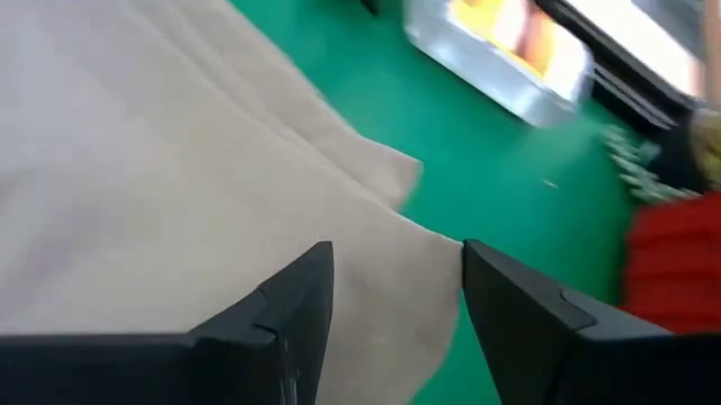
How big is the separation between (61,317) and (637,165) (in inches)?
17.56

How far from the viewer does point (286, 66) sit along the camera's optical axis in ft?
0.761

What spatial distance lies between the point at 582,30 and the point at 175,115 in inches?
15.69

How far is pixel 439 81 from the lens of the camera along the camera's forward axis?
287mm

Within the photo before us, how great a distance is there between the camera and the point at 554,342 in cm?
6.3

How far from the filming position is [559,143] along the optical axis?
1.082ft

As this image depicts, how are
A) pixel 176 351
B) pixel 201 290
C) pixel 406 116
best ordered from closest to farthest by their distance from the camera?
pixel 176 351, pixel 201 290, pixel 406 116

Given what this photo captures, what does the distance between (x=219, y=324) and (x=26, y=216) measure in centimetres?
15.7

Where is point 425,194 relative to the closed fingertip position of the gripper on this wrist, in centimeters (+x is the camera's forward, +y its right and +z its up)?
(14.5, 3.4, 2.5)

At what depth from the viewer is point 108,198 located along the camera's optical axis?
0.171 m

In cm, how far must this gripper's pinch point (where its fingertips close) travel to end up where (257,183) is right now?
11.7

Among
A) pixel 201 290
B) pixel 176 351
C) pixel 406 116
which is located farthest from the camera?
pixel 406 116

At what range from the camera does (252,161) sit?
0.667 ft

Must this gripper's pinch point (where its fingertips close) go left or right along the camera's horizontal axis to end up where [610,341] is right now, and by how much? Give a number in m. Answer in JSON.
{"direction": "right", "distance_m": 0.027}

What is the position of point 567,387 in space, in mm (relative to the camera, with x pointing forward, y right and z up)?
(61, 34, -31)

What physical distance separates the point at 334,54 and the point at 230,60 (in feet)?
0.229

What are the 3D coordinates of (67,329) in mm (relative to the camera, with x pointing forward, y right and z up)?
(154, -125, -53)

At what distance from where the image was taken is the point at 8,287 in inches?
5.90

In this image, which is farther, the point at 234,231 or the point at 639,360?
the point at 234,231

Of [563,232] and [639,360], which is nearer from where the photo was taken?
[639,360]

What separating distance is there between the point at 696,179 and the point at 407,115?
0.852 ft

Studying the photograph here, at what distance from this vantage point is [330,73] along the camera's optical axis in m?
0.246

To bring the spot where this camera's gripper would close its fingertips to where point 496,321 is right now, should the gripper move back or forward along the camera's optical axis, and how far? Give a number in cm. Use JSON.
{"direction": "back", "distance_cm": 2.5}

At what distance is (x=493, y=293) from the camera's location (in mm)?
84

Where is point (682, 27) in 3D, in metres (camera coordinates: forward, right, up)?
(0.509, 0.451, 0.249)
